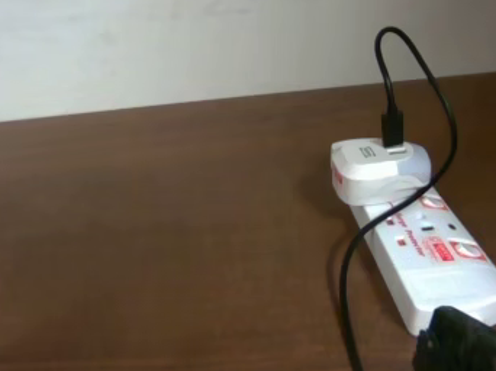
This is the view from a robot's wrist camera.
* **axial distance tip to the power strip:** 0.164 m
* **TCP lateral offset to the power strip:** right 0.144 m
